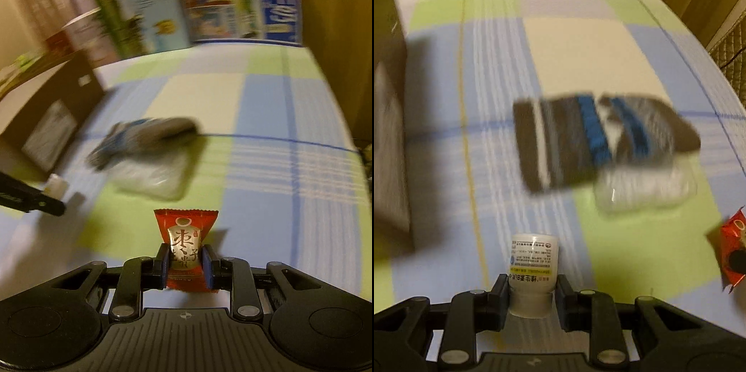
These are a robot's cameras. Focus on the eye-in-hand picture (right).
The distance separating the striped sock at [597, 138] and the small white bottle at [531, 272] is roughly 4 inches.
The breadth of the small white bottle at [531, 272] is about 1 inch.
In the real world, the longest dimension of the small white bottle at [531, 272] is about 2 inches.
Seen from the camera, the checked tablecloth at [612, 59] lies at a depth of 10 inches.
